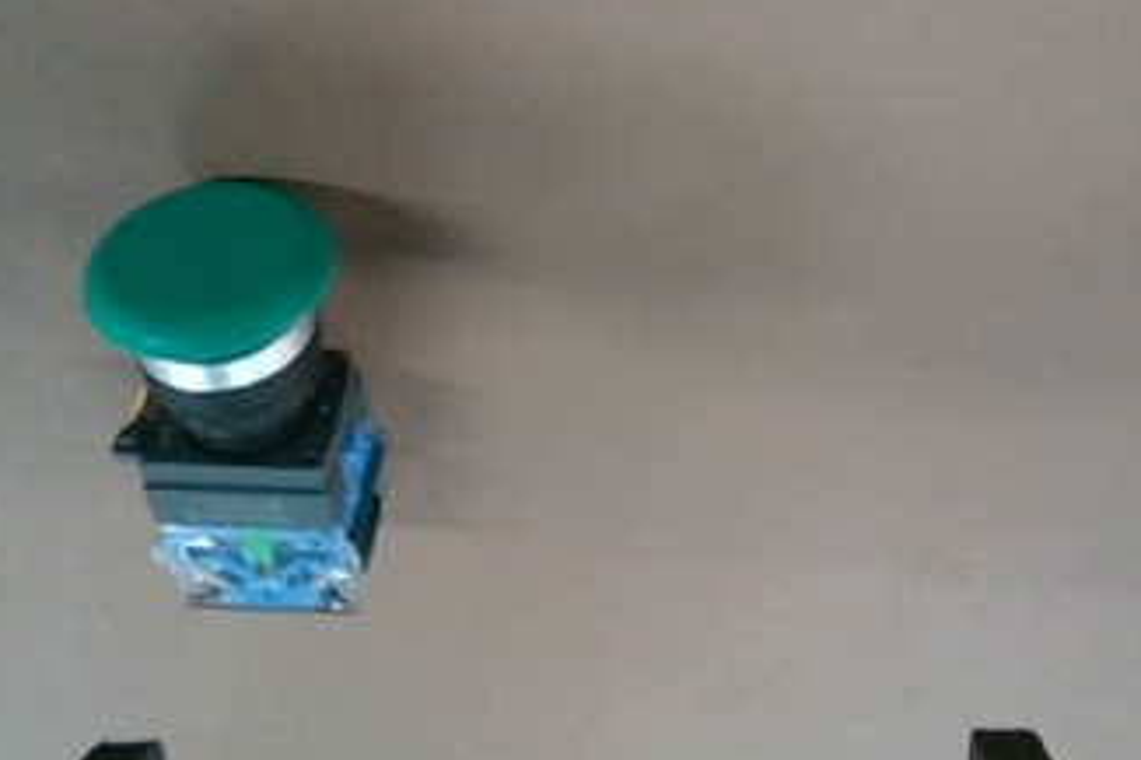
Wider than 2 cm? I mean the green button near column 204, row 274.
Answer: Yes.
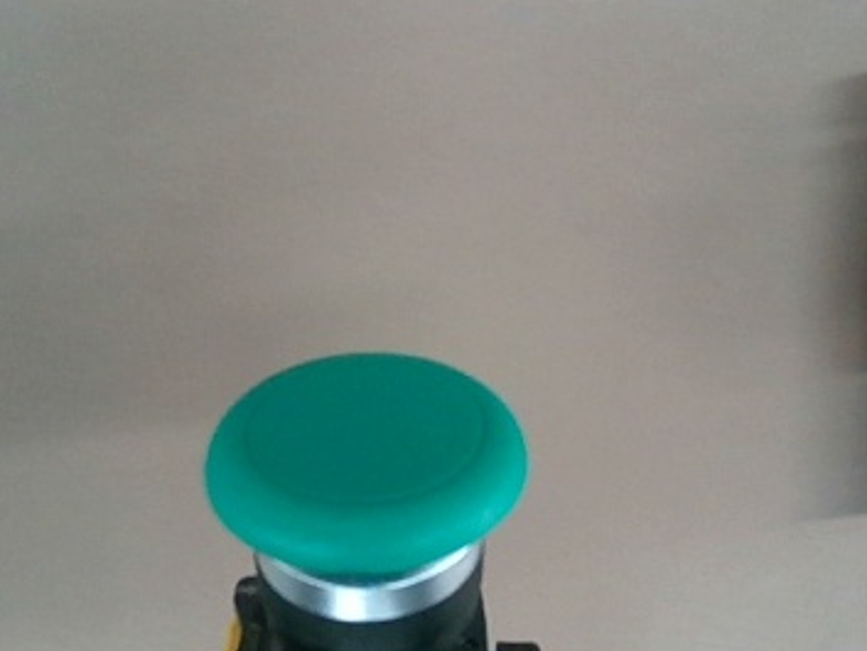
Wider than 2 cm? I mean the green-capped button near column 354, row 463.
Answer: Yes.
